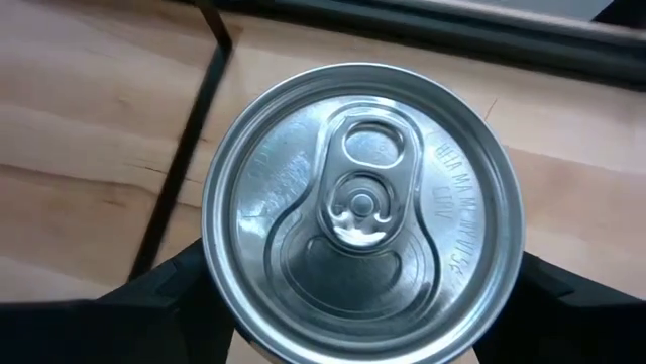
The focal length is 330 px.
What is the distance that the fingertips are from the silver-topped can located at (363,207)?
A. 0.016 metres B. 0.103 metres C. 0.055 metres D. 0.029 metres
C
